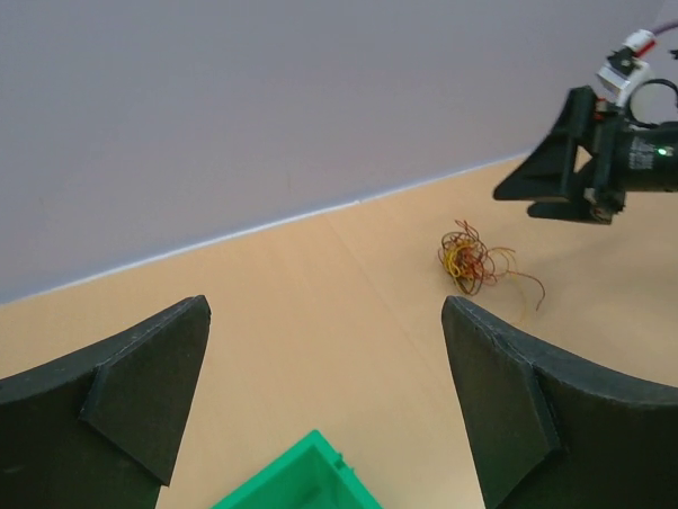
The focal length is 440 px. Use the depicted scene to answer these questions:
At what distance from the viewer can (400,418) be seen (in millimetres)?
436

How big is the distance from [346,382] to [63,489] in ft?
1.339

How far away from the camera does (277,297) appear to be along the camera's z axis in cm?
55.9

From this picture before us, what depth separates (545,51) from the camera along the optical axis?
68.7cm

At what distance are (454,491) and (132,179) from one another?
49.5 centimetres

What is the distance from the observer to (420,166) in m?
0.730

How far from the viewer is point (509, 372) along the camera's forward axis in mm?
93

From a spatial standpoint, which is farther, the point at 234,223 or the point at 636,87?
the point at 234,223

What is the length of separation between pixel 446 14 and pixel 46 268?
0.621 metres

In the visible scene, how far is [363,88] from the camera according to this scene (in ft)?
1.958

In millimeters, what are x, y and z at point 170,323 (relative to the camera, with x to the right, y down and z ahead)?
(-45, 19, 118)

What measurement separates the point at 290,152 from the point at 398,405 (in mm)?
362

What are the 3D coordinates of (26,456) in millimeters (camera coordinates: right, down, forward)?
(-46, 30, 65)

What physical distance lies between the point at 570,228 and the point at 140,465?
674 mm

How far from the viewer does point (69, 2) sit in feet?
1.351

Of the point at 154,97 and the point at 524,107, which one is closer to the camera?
the point at 154,97

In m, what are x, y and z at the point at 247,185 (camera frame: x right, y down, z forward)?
(-0.128, -0.097, 0.616)

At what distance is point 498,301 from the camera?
0.544m

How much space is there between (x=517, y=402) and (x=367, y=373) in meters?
0.398

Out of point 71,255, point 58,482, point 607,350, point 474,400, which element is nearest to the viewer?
point 58,482

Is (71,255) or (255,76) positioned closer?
(255,76)

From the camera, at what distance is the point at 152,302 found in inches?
21.98

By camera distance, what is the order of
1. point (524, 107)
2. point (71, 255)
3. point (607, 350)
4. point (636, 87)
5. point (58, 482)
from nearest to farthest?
point (58, 482)
point (636, 87)
point (607, 350)
point (71, 255)
point (524, 107)
